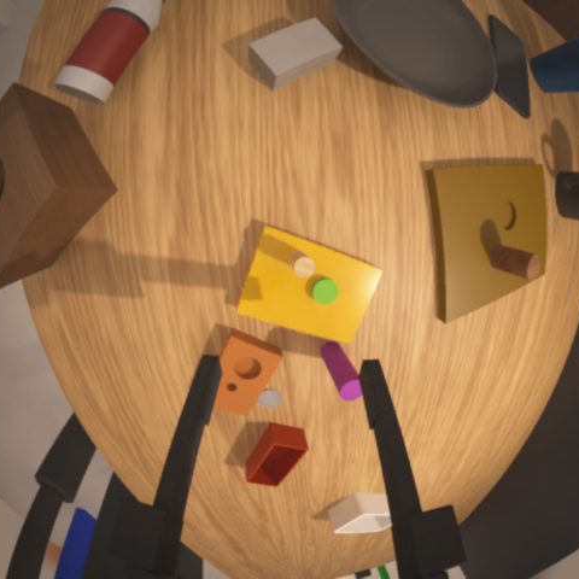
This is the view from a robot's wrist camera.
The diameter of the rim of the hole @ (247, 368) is 23 millimetres.
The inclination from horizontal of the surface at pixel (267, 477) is 90°.
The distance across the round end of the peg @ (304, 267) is 13 millimetres.
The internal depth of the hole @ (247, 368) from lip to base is 8 millimetres.
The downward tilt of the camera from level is 71°.
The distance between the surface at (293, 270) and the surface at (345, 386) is 93 millimetres.
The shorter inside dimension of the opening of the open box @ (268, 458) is 35 millimetres.
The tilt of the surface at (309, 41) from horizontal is 0°.
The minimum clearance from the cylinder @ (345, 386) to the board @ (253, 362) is 36 millimetres.
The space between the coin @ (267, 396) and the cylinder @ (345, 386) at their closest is 55 millimetres.
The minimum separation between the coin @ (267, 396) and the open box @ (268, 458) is 22 millimetres.
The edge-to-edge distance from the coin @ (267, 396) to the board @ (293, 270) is 71 millimetres.
